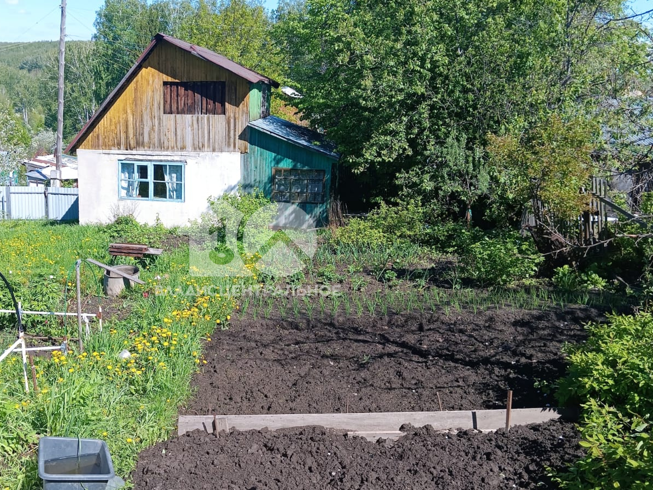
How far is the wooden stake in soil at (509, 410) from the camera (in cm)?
475.0
